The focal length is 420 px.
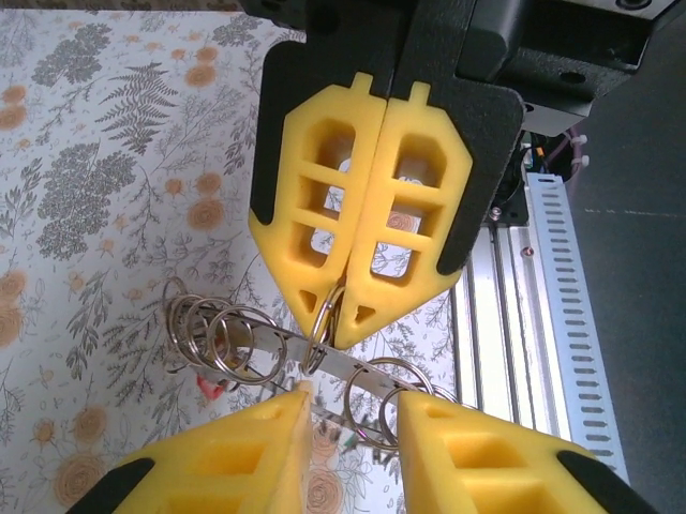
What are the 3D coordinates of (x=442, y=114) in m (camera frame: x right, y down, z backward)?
(0.019, -0.028, -0.081)

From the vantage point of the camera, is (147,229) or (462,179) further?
(147,229)

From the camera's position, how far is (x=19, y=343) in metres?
0.388

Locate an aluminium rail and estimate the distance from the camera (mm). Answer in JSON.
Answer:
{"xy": [493, 332], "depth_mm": 385}

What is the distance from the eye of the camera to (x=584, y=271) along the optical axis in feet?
1.344

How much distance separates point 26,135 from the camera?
1.652 feet

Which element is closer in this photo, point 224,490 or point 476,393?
point 224,490

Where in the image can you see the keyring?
[269, 344]

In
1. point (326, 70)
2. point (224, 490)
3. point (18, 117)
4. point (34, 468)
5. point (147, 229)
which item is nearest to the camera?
point (224, 490)

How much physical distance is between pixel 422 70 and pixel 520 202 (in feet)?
1.286

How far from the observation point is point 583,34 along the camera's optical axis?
93 mm

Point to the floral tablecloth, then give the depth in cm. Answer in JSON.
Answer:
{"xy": [97, 160], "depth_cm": 48.4}

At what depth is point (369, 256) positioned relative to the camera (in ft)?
0.312

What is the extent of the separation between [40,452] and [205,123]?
0.373 metres

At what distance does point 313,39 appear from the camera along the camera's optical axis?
8.1 cm

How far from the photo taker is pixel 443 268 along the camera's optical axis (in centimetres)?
9.3

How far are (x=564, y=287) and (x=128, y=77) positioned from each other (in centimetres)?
58.4

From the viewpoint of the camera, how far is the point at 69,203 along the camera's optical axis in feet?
1.501

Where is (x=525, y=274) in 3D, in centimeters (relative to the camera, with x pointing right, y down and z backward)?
(17.6, 1.7, -40.9)

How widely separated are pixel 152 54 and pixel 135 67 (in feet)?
0.105
